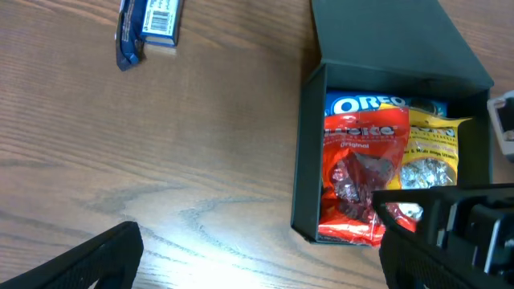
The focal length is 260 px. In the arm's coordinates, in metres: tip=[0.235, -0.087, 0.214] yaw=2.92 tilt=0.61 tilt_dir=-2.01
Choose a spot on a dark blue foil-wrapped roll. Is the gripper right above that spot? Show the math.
Dark blue foil-wrapped roll: at (129, 43)
Spot straight below the gripper: (230, 197)
Error right in the image ~ -0.121 m
Error up in the image ~ 0.176 m
Image right, in the arm's axes = (cos(yaw), sin(yaw)) = (cos(2.92), sin(2.92)) = (-0.976, 0.220)
Image up, in the arm's axes = (-sin(yaw), cos(yaw)) = (-0.220, -0.976)
Move = error right * image right + error up * image up = -0.121 * (-0.976, 0.220) + 0.176 * (-0.220, -0.976) = (0.079, -0.198) m
Goal = tip + move = (0.235, -0.087) + (0.079, -0.198) = (0.314, -0.285) m
Length of the move = sqrt(0.079**2 + (-0.198)**2) = 0.213 m
Lined up (within 0.02 m)? 0.213 >= 0.02, so no
